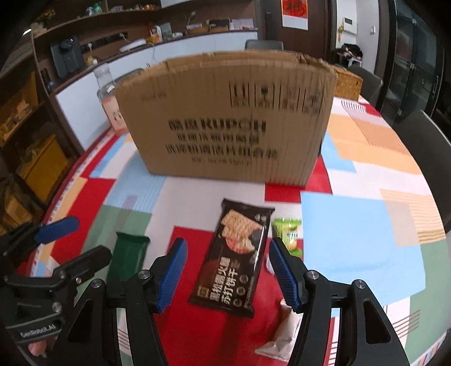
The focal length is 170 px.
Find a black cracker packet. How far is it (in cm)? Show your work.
Pixel: (235, 258)
Endpoints: (206, 252), (262, 263)
Size in pixels = √((262 − 206)² + (263 − 252)²) = 57 px
Physical size ≈ 5.5 cm
Distance from the camera = focal length × physical size ÷ size in pixels = 170 × 5.5 ÷ 57 = 16.4 cm
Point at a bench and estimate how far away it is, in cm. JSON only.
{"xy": [360, 213], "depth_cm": 18.2}
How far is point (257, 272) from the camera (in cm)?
14.8
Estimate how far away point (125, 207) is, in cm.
22.4
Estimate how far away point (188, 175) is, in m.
0.24
